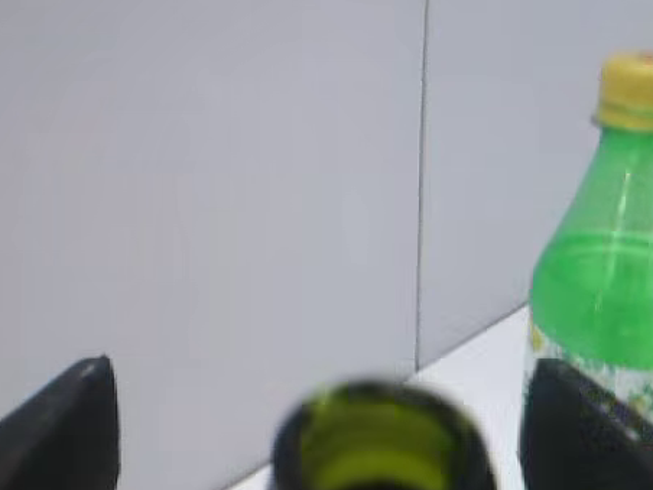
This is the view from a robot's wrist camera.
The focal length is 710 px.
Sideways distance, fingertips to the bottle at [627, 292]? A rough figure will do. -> right: 97 mm
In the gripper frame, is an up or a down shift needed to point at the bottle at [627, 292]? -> down
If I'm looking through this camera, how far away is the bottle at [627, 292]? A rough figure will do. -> about 221 mm
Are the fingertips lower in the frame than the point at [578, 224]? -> yes
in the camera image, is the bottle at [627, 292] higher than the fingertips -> yes
